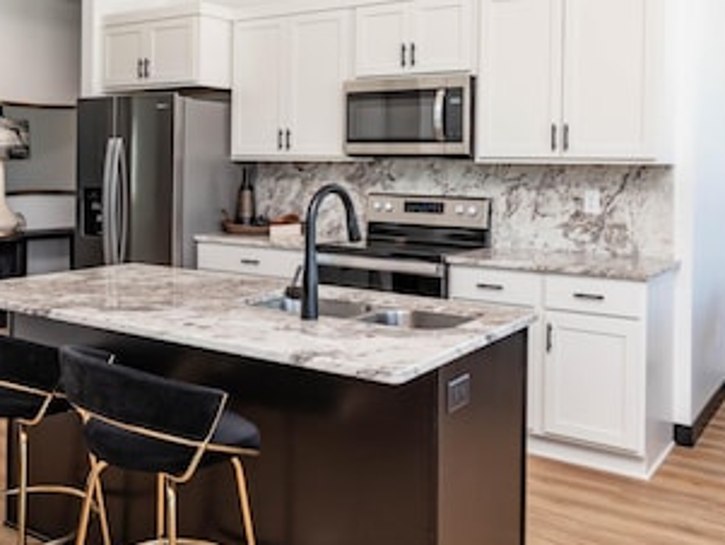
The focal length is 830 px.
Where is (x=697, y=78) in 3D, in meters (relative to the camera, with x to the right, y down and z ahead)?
(1.62, -0.95, 4.02)

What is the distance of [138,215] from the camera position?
193 inches

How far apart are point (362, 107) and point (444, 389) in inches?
107

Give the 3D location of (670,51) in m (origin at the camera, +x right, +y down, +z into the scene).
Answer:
(1.38, -0.99, 3.70)

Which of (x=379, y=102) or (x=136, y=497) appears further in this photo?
(x=379, y=102)

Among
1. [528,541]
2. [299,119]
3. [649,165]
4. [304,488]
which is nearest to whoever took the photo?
[304,488]

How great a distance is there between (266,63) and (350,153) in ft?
2.79

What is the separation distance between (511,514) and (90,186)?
357cm

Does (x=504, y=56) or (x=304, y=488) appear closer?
(x=304, y=488)

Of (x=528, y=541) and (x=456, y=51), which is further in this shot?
(x=456, y=51)

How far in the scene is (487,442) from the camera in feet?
7.69

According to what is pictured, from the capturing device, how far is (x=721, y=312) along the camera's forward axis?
488cm

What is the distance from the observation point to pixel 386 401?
83.1 inches

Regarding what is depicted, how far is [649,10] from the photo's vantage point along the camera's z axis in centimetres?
364

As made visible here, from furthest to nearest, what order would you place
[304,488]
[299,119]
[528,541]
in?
[299,119], [528,541], [304,488]

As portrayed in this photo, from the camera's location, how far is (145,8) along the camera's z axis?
5.36 meters

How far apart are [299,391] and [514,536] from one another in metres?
0.83

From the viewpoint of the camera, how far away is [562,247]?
439 cm

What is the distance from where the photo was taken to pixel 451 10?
419cm

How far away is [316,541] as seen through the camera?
227 centimetres

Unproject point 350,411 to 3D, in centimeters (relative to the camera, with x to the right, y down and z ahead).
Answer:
(-3, 35, 218)

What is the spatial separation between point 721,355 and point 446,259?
1.99 m

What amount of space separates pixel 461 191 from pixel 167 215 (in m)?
1.71
